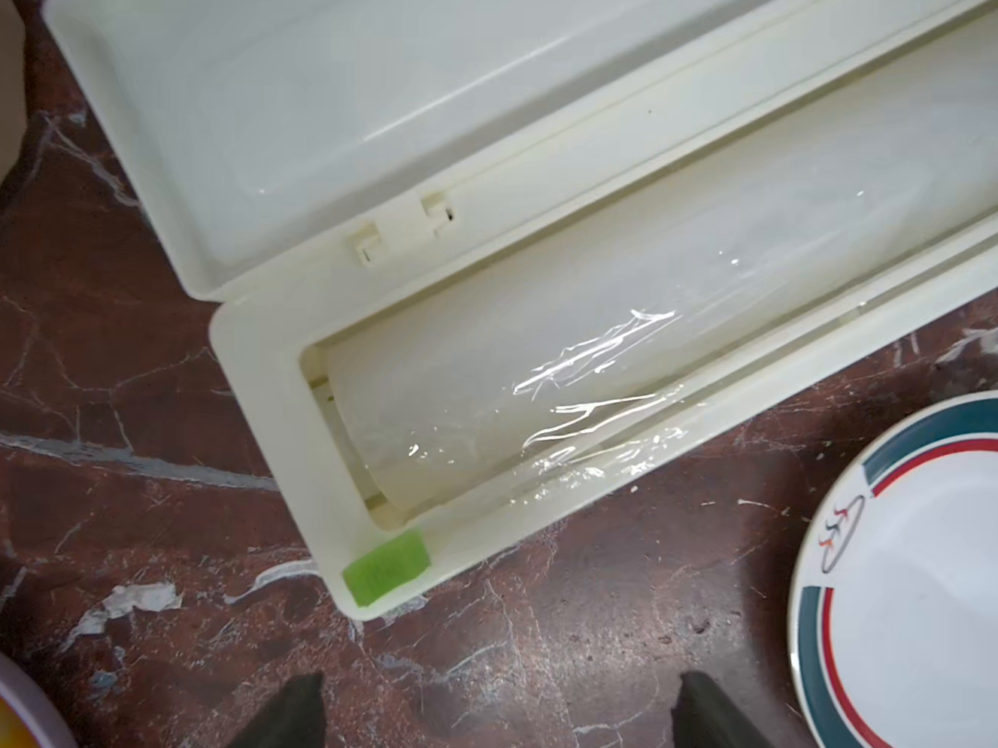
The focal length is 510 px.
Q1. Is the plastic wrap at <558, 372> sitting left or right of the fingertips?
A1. right

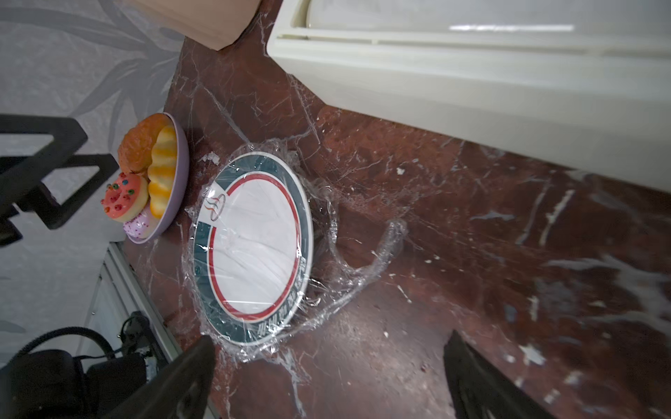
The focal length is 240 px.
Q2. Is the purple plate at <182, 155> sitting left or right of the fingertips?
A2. left

